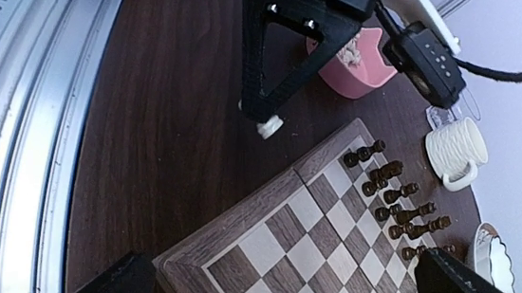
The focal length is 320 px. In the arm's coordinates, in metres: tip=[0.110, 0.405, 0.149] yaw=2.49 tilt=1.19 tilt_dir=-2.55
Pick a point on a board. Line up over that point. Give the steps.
Board: at (308, 261)
Where the gripper would land: (168, 286)
Gap right in the picture ≈ 0.113 m
Gap up in the picture ≈ 0.031 m
Picture right, in the arm's axes = (cos(yaw), sin(yaw)) = (cos(2.49), sin(2.49)) = (-0.795, 0.606)
Picture up, in the arm's axes = (-sin(yaw), cos(yaw)) = (-0.606, -0.795)
Move = gap right × picture right + gap up × picture up = 0.113 × (-0.795, 0.606) + 0.031 × (-0.606, -0.795) = (-0.109, 0.044) m
Goal = tip + move = (0.110, 0.405) + (-0.109, 0.044) = (0.001, 0.449) m
Distance to move = √((-0.109)² + 0.044²) = 0.118 m
Lined up before moving (within 0.02 m)? 0.118 ≥ 0.02, so no
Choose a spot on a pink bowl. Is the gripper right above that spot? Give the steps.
Pink bowl: at (353, 81)
Where the gripper would land: (168, 286)
Gap right in the picture ≈ 0.193 m
Gap up in the picture ≈ 0.254 m
Picture right, in the arm's axes = (cos(yaw), sin(yaw)) = (cos(2.49), sin(2.49)) = (-0.795, 0.606)
Picture up, in the arm's axes = (-sin(yaw), cos(yaw)) = (-0.606, -0.795)
Move = gap right × picture right + gap up × picture up = 0.193 × (-0.795, 0.606) + 0.254 × (-0.606, -0.795) = (-0.307, -0.085) m
Goal = tip + move = (0.110, 0.405) + (-0.307, -0.085) = (-0.197, 0.320) m
Distance to move = √((-0.307)² + (-0.085)²) = 0.319 m
Lined up (within 0.02 m)? 0.319 ≥ 0.02, so no
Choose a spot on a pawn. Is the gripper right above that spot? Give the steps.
Pawn: at (391, 196)
Where the gripper would land: (168, 286)
Gap right in the picture ≈ 0.232 m
Gap up in the picture ≈ 0.106 m
Picture right, in the arm's axes = (cos(yaw), sin(yaw)) = (cos(2.49), sin(2.49)) = (-0.795, 0.606)
Picture up, in the arm's axes = (-sin(yaw), cos(yaw)) = (-0.606, -0.795)
Move = gap right × picture right + gap up × picture up = 0.232 × (-0.795, 0.606) + 0.106 × (-0.606, -0.795) = (-0.249, 0.056) m
Goal = tip + move = (0.110, 0.405) + (-0.249, 0.056) = (-0.139, 0.461) m
Distance to move = √((-0.249)² + 0.056²) = 0.255 m
Lined up (within 0.02 m)? 0.255 ≥ 0.02, so no
